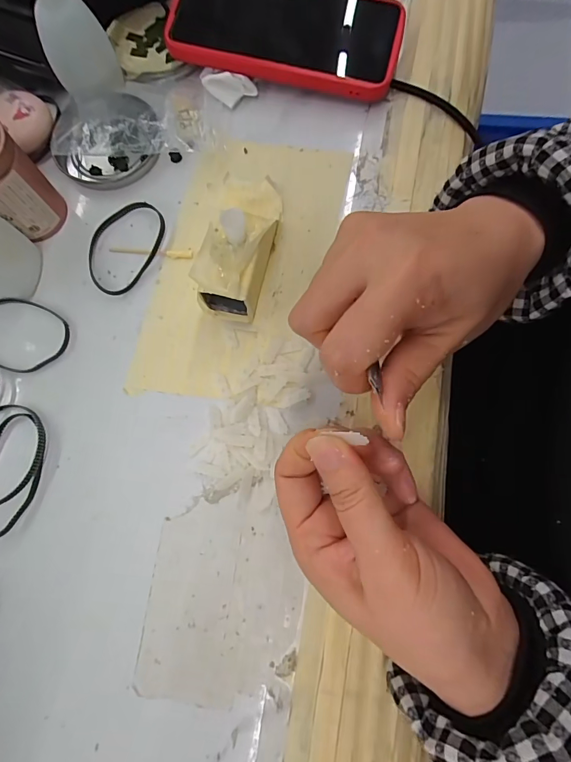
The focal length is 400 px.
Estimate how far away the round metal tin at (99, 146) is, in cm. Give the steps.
Endpoints: (51, 140), (162, 140)
Physical size ≈ 8.1 cm
Size in the image = 162 - 51 = 111 px
Depth = focal length * physical size / size in the image = 400 * 8.1 / 111 = 29.2 cm
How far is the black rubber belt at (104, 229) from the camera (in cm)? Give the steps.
Endpoints: (154, 206), (96, 287)
Physical size ≈ 6.9 cm
Size in the image = sqrt((154 - 96)^2 + (287 - 206)^2) = 100 px
Depth = focal length * physical size / size in the image = 400 * 6.9 / 100 = 27.6 cm
